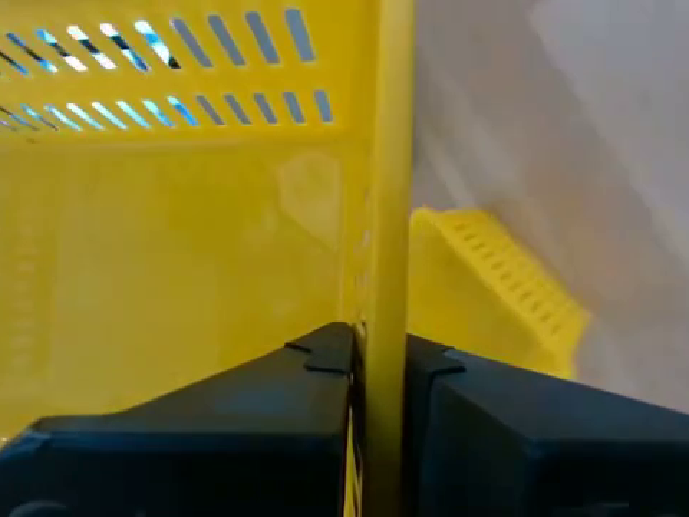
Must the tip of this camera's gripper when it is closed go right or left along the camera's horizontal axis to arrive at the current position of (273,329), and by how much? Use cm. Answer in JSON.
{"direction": "left", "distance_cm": 3.2}

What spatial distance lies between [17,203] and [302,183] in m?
0.138

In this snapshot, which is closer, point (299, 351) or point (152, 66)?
point (299, 351)

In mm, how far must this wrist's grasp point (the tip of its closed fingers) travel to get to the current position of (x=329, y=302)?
82

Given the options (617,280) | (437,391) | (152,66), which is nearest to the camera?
(437,391)

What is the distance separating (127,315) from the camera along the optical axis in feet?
0.653

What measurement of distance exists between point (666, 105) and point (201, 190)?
0.209 meters

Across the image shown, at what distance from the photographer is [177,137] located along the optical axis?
0.201m

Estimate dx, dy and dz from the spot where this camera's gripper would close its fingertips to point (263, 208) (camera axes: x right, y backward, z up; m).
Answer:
(-0.037, -0.087, 0.041)

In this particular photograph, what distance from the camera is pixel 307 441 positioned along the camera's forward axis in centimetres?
3.4

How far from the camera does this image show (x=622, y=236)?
25.0cm

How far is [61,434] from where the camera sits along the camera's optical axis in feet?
0.107

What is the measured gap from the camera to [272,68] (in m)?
0.161

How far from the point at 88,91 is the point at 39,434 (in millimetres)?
178

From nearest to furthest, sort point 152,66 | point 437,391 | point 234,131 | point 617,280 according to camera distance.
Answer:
1. point 437,391
2. point 152,66
3. point 234,131
4. point 617,280

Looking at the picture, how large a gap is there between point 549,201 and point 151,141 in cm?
21.7

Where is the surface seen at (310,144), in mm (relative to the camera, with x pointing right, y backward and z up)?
(-15, -197, 48)

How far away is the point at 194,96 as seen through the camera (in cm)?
17.6

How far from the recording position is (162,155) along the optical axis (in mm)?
202

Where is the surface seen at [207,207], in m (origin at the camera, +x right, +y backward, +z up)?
(-0.060, -0.199, 0.022)

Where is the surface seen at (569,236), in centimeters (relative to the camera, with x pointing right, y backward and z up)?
(12.7, -27.4, 1.3)

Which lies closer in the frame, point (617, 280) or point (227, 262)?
point (227, 262)

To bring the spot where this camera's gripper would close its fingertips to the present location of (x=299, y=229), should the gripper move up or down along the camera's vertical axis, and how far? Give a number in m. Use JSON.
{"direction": "up", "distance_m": 0.032}

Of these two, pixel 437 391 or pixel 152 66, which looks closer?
pixel 437 391

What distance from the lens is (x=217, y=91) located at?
0.173m

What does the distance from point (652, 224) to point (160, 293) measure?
23.7 cm

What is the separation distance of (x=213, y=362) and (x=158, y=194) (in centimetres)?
7.8
